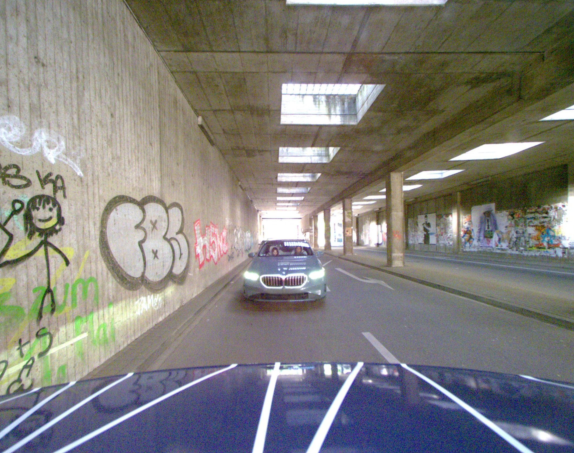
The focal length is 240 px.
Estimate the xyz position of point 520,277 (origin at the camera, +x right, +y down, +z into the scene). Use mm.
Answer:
(8290, 1860, 8986)

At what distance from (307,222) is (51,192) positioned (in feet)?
119

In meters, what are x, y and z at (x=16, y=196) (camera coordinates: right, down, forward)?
(-2.25, -0.25, 1.96)

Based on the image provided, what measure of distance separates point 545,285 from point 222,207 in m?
10.9

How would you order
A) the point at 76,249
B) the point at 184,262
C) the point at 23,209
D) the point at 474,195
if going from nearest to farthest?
1. the point at 23,209
2. the point at 76,249
3. the point at 184,262
4. the point at 474,195

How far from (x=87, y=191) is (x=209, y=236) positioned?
204 inches

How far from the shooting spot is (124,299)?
330cm

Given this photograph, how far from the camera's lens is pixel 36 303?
204cm

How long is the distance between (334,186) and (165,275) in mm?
13090

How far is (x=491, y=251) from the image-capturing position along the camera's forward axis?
51.5 feet

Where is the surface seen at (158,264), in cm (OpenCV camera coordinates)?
(-234, 70, 430)

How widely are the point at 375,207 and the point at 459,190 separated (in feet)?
41.1

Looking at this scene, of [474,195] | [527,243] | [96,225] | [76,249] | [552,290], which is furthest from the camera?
[474,195]

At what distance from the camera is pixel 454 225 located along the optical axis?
1859cm

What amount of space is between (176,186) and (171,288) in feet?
7.19

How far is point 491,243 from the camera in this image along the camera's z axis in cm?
1568

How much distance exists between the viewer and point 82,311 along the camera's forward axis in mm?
2549

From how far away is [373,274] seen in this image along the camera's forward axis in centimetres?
1016

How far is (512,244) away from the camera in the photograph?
14.3 meters

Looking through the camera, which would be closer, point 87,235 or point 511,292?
point 87,235

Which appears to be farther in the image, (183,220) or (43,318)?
(183,220)

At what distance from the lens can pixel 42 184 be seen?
7.21ft

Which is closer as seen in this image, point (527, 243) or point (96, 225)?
point (96, 225)
